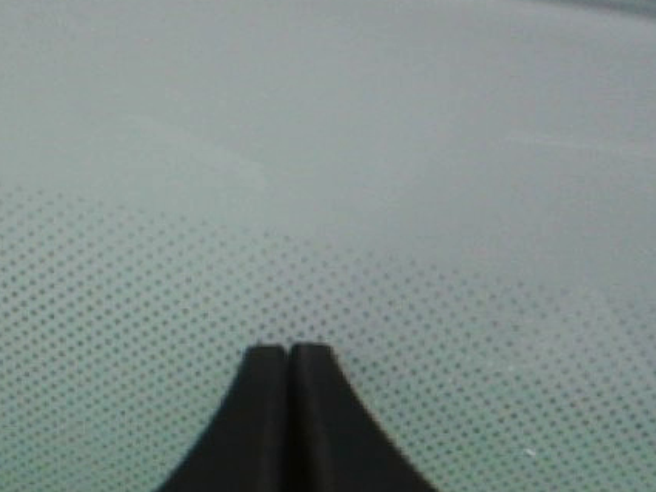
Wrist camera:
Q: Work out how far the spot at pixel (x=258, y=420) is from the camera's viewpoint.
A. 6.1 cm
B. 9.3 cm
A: B. 9.3 cm
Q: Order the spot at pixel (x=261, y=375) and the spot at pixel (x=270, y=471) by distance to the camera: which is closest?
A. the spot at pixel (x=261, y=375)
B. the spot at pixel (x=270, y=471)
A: B. the spot at pixel (x=270, y=471)
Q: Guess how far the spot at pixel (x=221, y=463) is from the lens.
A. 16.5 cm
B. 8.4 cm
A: B. 8.4 cm
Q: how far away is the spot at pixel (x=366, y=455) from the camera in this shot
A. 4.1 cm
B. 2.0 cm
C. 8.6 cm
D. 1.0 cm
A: C. 8.6 cm
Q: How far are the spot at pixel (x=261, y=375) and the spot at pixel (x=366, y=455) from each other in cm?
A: 2.3 cm
